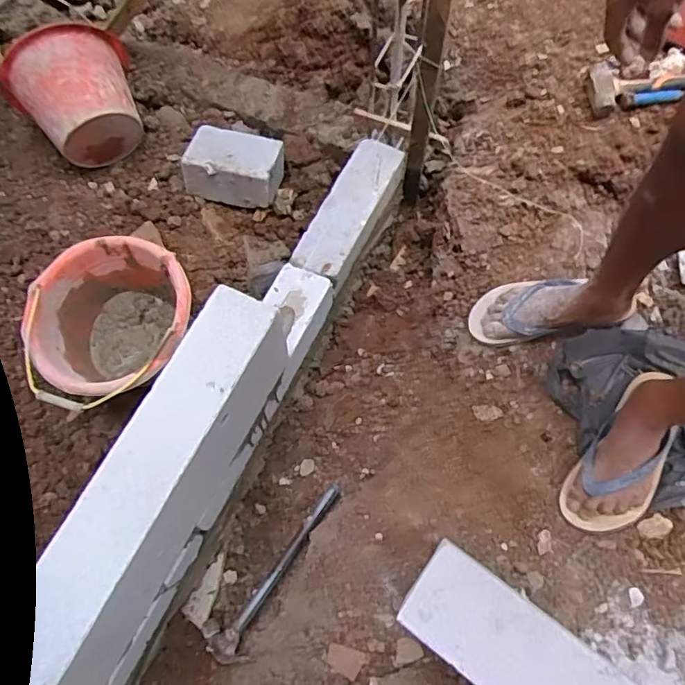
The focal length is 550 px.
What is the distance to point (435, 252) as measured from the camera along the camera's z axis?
111.0 centimetres

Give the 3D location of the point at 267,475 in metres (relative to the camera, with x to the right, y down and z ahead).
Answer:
(-0.142, 0.252, 1.032)

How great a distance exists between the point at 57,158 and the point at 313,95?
2.158 feet

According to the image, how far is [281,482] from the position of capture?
1022 millimetres

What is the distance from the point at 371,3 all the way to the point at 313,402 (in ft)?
3.257

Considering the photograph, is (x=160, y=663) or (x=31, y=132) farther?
(x=31, y=132)

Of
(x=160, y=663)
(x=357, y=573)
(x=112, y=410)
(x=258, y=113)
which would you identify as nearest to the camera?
(x=357, y=573)

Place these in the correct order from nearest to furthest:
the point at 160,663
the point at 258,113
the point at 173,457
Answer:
1. the point at 173,457
2. the point at 160,663
3. the point at 258,113

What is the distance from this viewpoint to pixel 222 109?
1.370m

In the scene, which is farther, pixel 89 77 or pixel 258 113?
pixel 258 113

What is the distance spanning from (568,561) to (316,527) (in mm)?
390

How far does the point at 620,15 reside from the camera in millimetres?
540

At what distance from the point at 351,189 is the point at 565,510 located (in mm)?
696

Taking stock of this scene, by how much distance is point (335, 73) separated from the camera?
1383mm

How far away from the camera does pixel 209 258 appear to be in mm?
1208

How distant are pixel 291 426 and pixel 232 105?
2.757ft

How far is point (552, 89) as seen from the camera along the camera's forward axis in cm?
113.0

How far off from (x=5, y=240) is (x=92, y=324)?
0.312m

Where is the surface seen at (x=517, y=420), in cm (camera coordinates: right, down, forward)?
(28.6, 12.8, 89.6)

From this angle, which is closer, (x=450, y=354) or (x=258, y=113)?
(x=450, y=354)

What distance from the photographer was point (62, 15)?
5.008 ft

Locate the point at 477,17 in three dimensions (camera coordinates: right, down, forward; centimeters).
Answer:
(31.2, -75.1, 126.6)

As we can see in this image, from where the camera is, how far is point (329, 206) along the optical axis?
1.078 m
